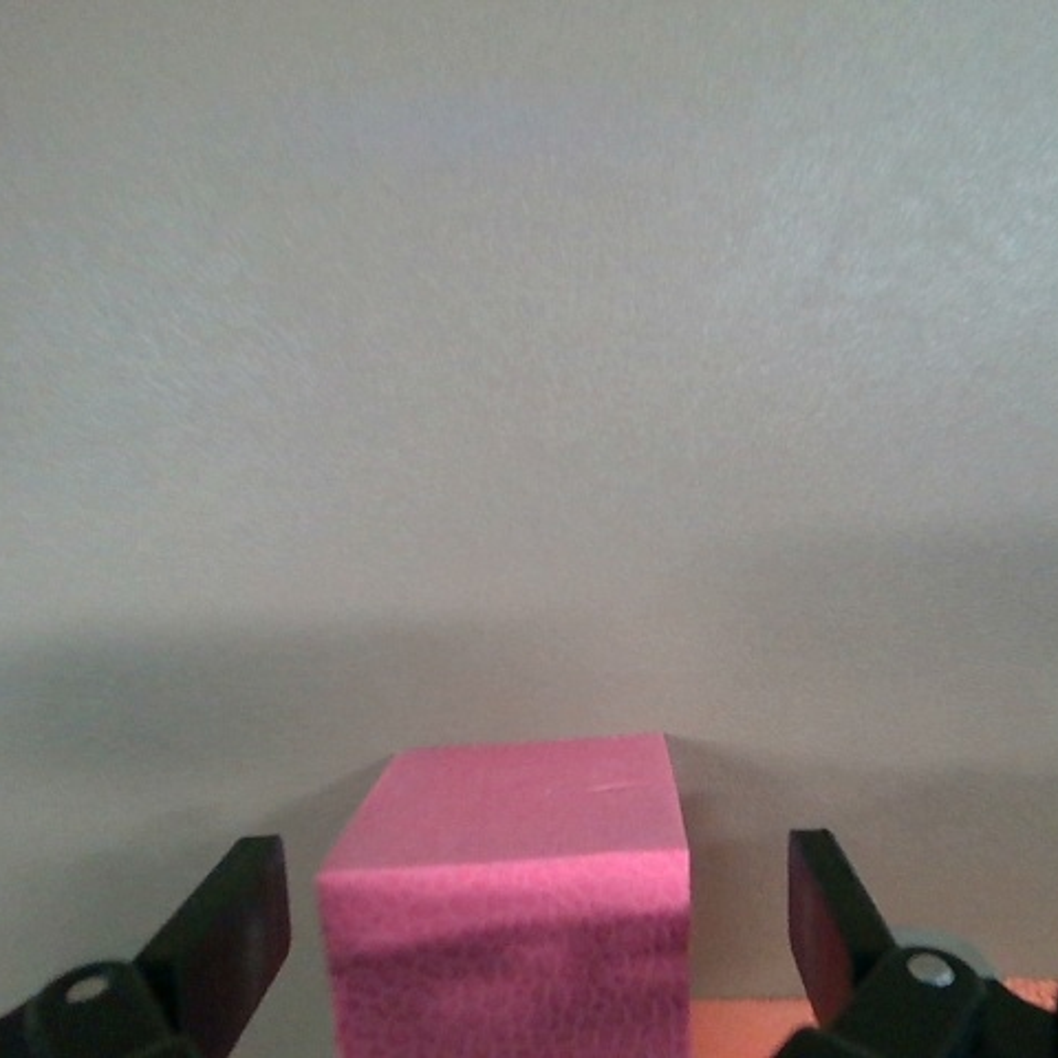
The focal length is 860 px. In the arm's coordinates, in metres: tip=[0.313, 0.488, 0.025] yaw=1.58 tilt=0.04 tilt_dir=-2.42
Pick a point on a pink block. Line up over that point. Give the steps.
Pink block: at (508, 882)
Going straight down, the gripper lands at: (541, 843)
Gap right in the picture ~ -0.003 m
Gap up in the picture ~ 0.007 m (measured parallel to the ground, though from here the point appears below the landing spot)
Picture right, in the arm's axes = (cos(yaw), sin(yaw)) = (cos(1.58), sin(1.58)) = (-0.009, 1.000)
Picture up, in the arm's axes = (-sin(yaw), cos(yaw)) = (-1.000, -0.009)
Move = gap right * picture right + gap up * picture up = -0.003 * (-0.009, 1.000) + 0.007 * (-1.000, -0.009) = (-0.007, -0.003) m
New position = tip + move = (0.313, 0.488) + (-0.007, -0.003) = (0.306, 0.485) m
Length of the move = sqrt((-0.007)**2 + (-0.003)**2) = 0.008 m
Lined up to begin with (within 0.02 m)? 0.008 < 0.02, so yes
